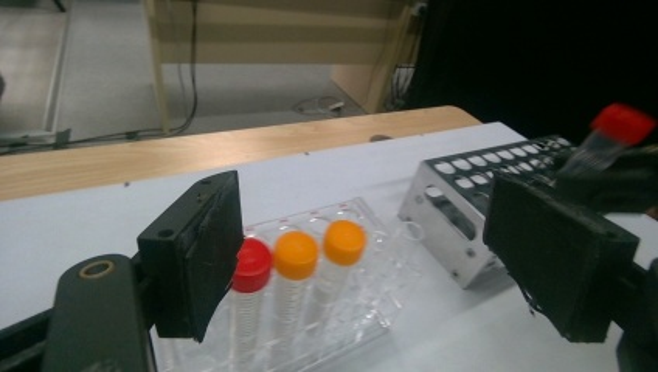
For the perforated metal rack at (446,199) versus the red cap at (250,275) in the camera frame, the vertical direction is up.
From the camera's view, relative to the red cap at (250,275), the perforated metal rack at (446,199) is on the right.
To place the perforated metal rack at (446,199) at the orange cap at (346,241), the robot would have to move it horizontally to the left in the image.
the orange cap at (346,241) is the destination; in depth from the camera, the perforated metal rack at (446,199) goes closer
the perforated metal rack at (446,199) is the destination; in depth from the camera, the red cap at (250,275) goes farther
